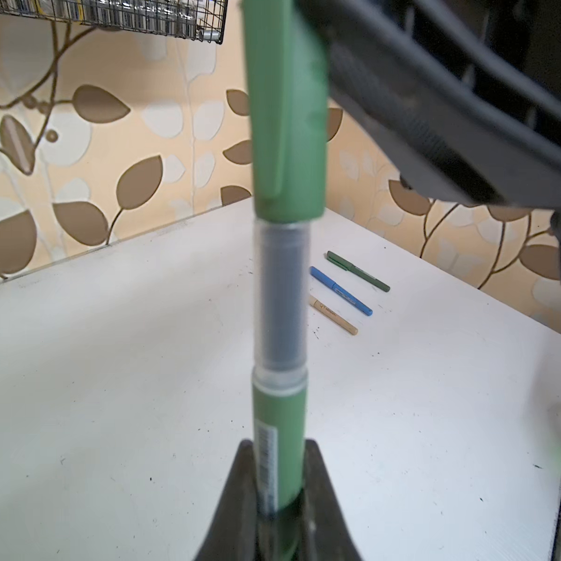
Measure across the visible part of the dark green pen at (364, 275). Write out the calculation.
Actual size: about 13.6 cm
Edge pixels: (326, 253), (389, 290)
Apparent size = sqrt((389 - 326)^2 + (290 - 253)^2) = 73 px
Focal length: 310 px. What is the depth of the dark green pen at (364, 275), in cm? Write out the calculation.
Depth = focal length * actual size / apparent size = 310 * 13.6 / 73 = 57.8 cm
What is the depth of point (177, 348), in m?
0.428
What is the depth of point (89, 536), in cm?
27.3
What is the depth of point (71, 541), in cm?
27.0
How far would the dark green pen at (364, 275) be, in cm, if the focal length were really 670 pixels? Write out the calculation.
Depth = focal length * actual size / apparent size = 670 * 13.6 / 73 = 124.8 cm
